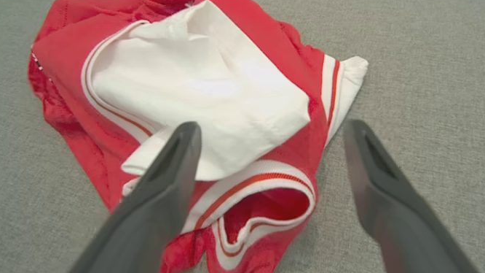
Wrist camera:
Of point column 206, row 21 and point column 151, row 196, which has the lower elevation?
point column 206, row 21
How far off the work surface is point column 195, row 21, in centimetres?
10.1 cm
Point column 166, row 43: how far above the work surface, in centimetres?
9.1 cm
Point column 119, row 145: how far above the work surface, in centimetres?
3.4 cm
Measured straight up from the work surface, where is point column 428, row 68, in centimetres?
0.0 cm
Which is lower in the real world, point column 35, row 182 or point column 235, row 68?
point column 35, row 182
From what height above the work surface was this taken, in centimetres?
21.7 cm
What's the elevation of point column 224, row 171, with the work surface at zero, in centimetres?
7.7 cm
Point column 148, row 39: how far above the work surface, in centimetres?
9.0 cm
